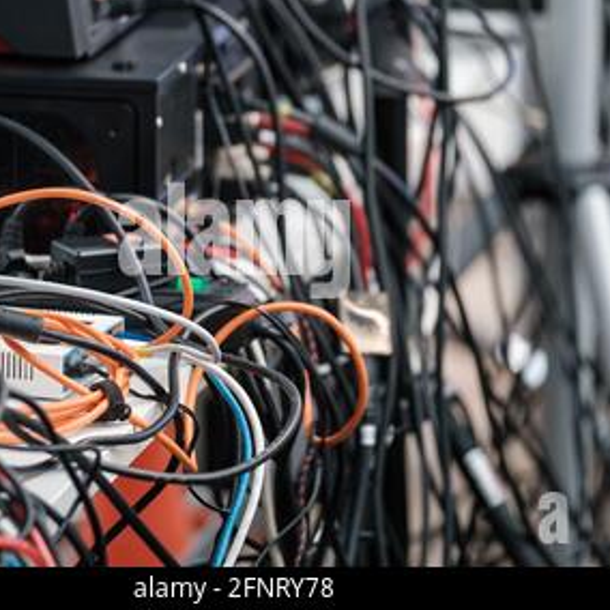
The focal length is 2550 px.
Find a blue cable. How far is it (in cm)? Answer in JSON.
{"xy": [241, 480], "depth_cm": 183.7}
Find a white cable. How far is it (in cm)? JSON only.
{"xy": [80, 297], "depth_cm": 192.7}
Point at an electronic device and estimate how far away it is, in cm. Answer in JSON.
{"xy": [78, 119], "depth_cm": 227.7}
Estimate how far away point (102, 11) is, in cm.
236.8
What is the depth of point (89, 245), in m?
2.099
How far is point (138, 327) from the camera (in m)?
2.009
